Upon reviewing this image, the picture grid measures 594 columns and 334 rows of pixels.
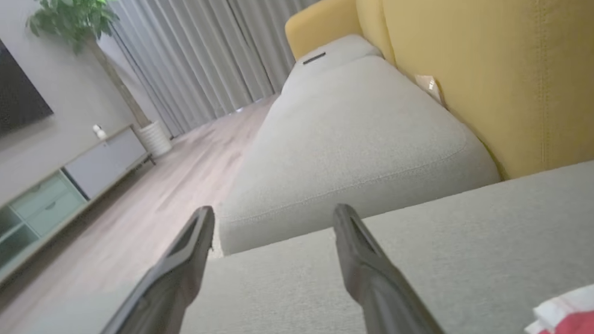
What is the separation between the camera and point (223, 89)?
376.2cm

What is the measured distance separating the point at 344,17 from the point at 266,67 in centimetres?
131.9

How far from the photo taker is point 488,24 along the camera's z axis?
461 millimetres

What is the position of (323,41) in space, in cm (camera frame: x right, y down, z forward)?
(22.1, -107.6, 266.1)

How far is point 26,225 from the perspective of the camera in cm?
172.4

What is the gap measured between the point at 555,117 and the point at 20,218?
8.233 feet

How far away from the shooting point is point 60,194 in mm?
1990

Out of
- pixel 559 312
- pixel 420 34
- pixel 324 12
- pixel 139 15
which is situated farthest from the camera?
pixel 139 15

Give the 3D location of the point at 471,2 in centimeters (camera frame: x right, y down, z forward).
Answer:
(27.0, -25.5, 49.6)

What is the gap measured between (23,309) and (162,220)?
2.875 feet

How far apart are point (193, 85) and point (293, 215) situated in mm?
3627

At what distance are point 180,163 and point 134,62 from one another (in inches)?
76.73

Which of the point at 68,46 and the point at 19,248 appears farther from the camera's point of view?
the point at 68,46

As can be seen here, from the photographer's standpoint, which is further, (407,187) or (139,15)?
(139,15)

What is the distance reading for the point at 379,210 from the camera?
1.792 ft

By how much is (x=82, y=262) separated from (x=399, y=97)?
1.90 metres

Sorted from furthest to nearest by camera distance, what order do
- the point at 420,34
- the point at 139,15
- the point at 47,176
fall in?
the point at 139,15 > the point at 47,176 > the point at 420,34

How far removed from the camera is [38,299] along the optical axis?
140.8 cm

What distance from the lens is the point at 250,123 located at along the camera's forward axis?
2.90m

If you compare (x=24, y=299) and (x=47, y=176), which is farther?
(x=47, y=176)

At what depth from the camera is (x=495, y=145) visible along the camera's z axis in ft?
1.77

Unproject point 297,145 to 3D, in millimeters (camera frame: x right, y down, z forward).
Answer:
(0, -53, 748)

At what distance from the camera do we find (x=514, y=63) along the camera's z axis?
0.43 meters
